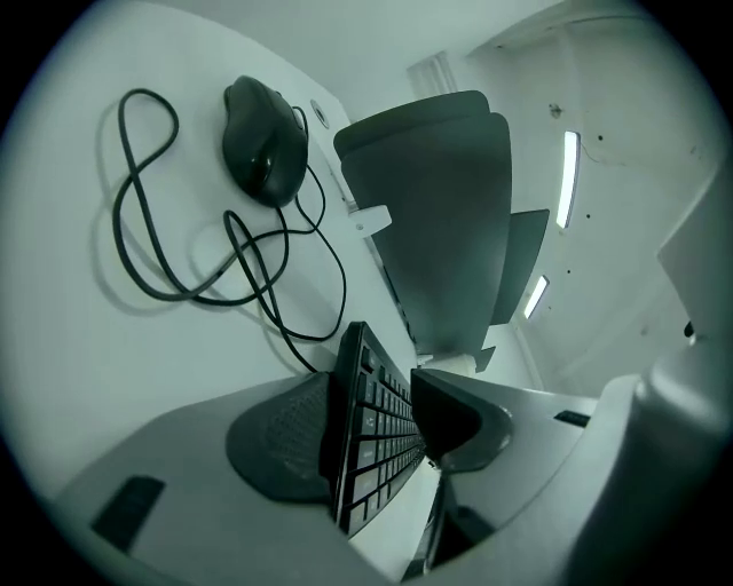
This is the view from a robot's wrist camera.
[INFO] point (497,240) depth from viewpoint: 26.6 centimeters
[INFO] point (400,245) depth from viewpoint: 29.7 centimeters
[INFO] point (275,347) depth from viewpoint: 8.4 centimeters
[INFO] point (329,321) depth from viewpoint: 14.1 centimeters
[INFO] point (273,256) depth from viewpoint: 9.7 centimeters
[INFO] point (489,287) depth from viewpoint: 35.2 centimeters
